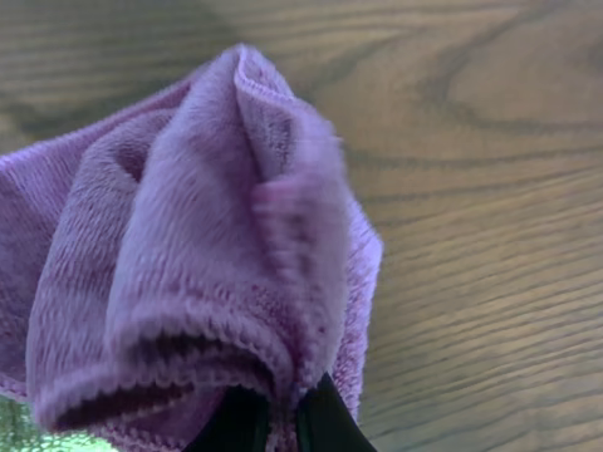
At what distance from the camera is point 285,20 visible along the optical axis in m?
0.212

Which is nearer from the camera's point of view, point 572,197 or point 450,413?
point 450,413

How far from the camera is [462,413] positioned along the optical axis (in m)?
0.210

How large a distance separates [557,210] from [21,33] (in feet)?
0.954

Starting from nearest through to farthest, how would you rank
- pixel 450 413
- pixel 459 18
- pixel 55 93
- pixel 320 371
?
pixel 320 371 → pixel 55 93 → pixel 450 413 → pixel 459 18

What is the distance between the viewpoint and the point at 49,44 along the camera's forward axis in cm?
19.0

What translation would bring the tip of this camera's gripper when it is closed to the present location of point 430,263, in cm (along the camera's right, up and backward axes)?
(7.2, 1.5, -11.9)

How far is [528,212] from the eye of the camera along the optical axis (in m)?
0.227

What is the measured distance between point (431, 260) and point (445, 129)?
0.071 m

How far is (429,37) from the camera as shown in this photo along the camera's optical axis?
0.226m

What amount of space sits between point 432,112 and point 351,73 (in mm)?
49

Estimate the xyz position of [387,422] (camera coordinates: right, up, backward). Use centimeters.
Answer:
(4.2, -9.7, -20.3)

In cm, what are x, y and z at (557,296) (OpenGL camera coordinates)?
(13.7, -3.8, -22.5)

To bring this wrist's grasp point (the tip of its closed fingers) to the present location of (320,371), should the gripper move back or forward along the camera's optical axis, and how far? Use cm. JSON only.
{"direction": "back", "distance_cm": 1.7}

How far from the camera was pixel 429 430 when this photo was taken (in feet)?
0.677

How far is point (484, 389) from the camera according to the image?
0.213 metres

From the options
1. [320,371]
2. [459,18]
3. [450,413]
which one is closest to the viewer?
[320,371]

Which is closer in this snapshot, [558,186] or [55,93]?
[55,93]

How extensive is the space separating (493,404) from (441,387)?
0.030 m

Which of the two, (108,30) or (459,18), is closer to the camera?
(108,30)

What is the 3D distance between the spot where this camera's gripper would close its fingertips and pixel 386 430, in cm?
13.5

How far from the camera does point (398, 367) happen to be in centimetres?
20.6

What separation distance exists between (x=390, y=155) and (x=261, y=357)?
0.161 meters

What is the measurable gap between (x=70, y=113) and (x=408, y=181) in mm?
171

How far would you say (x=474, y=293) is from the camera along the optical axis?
0.217m

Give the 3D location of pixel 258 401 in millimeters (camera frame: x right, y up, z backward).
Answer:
(-7, -29, -68)

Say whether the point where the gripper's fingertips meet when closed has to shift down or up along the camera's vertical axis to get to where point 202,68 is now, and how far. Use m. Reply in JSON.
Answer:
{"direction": "up", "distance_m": 0.113}
